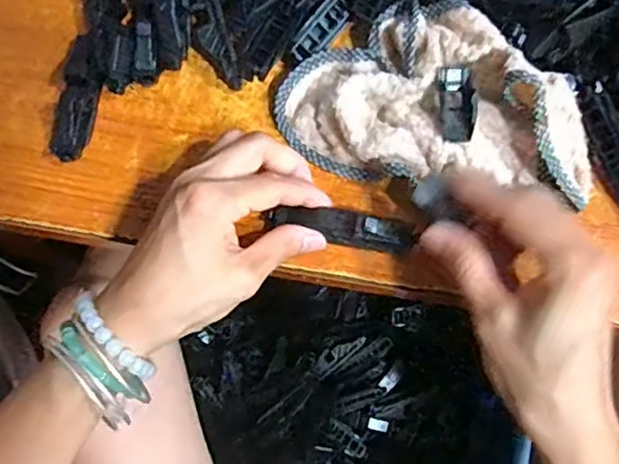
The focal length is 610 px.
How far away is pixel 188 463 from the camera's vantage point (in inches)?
18.34

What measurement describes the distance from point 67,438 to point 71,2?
25.5 centimetres

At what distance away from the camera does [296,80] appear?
352 millimetres

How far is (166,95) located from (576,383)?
0.870ft

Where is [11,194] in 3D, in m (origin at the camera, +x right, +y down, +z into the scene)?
(-0.168, -0.021, 0.342)

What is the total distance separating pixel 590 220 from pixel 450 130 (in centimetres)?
9.7

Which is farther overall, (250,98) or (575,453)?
(250,98)

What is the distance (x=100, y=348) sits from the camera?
279 millimetres

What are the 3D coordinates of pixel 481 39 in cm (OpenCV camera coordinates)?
(9.3, -10.4, 32.6)

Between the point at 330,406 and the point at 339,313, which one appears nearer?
the point at 330,406

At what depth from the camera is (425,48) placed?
33.5 centimetres

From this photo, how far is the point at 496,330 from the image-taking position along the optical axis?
26.5 centimetres

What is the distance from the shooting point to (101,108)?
356mm

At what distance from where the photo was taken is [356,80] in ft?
1.090

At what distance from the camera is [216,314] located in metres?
0.294

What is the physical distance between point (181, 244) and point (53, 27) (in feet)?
0.605

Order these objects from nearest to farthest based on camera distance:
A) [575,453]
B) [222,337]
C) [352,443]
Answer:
[575,453]
[352,443]
[222,337]

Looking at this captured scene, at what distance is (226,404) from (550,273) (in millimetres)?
438

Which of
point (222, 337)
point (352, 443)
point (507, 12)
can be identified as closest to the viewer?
point (507, 12)

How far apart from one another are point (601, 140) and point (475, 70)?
8.3cm

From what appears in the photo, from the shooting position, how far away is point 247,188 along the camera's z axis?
0.294m

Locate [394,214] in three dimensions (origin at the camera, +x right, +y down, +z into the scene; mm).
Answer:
(48, -10, 343)
